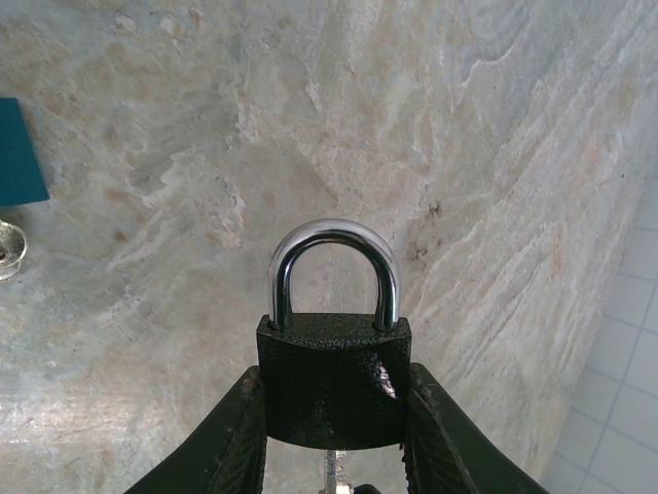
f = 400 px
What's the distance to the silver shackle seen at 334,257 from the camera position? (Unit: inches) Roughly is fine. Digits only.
9
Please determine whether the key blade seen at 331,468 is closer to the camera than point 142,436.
yes
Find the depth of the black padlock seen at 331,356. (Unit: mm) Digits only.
87
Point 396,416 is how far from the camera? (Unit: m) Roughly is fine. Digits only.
0.09
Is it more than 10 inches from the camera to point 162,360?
no
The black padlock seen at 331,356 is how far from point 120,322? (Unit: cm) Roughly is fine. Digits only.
13
